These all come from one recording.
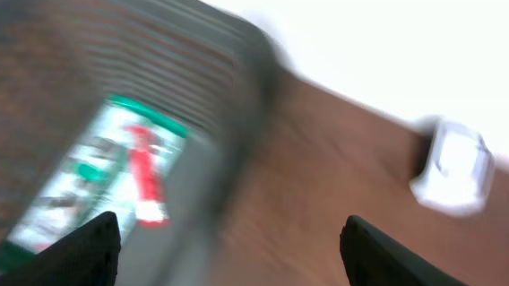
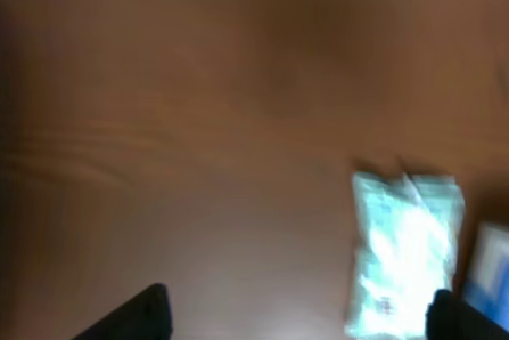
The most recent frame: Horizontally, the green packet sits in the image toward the right.
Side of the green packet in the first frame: left.
